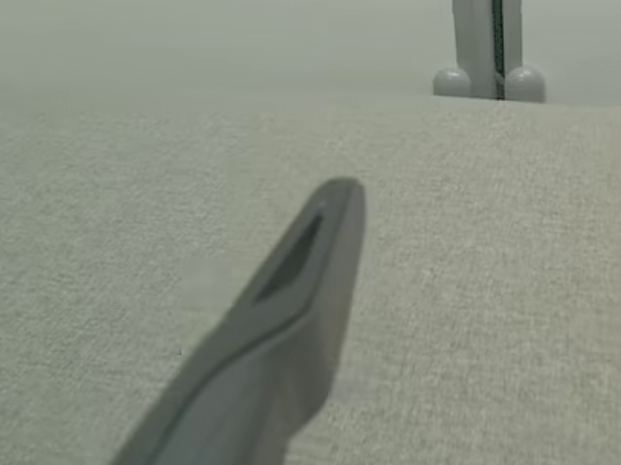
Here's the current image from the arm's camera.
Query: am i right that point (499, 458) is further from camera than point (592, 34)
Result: no
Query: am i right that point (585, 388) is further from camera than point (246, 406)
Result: yes
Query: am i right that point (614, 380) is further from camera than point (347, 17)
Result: no
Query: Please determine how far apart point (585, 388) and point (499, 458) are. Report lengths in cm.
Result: 3.6 cm
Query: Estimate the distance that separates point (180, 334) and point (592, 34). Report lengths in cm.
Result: 48.9 cm
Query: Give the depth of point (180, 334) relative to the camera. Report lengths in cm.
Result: 27.7 cm
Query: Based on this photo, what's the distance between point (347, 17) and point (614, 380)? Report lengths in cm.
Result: 54.2 cm
